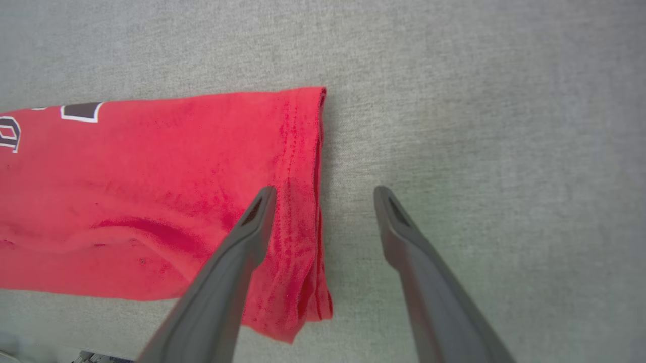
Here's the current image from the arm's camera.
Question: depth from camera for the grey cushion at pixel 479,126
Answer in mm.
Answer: The camera is 120mm from the grey cushion at pixel 479,126.

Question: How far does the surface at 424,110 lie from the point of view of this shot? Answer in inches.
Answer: I'd say 4.9in.

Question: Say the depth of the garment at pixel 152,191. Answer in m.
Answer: That's 0.150m.

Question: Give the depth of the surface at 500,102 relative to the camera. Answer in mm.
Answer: Around 119mm.

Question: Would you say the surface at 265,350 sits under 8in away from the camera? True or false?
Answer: True.

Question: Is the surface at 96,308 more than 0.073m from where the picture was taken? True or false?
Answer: True.

